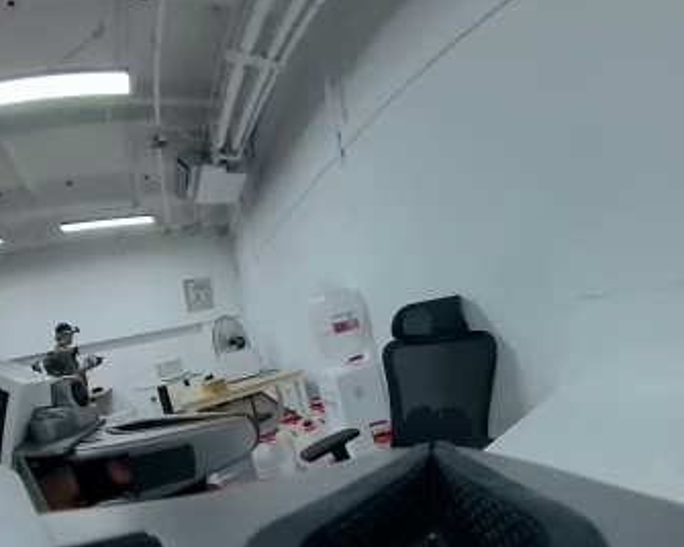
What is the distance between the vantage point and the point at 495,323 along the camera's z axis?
3.175ft

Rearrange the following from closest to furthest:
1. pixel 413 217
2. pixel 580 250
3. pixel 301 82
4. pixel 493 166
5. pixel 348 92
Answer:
pixel 580 250 → pixel 493 166 → pixel 413 217 → pixel 348 92 → pixel 301 82

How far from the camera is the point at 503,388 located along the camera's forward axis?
95.1cm

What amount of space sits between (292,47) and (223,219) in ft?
12.550

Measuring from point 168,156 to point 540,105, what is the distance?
10.582 feet

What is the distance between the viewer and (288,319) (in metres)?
3.007

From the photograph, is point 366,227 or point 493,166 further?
point 366,227

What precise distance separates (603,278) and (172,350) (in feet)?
17.371

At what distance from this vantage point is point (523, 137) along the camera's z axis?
2.631ft

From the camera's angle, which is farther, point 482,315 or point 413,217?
point 413,217

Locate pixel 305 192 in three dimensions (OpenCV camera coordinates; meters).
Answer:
(-0.285, -0.597, 2.340)

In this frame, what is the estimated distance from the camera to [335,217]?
1.934 m

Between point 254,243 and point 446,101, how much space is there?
319.1cm

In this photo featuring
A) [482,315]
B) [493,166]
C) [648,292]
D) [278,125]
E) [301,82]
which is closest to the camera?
[648,292]

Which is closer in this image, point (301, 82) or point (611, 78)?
point (611, 78)

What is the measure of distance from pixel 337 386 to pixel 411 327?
60.7 centimetres

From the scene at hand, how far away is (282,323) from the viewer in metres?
3.225

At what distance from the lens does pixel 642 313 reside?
20.83 inches

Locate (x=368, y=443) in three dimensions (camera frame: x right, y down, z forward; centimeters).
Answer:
(9.7, 86.4, 145.1)

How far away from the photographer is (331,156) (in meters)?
1.931

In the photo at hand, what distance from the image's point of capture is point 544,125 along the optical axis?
0.734 meters

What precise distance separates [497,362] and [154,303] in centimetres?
504.4

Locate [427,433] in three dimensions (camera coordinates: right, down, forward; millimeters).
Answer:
(290, 597, 1023)
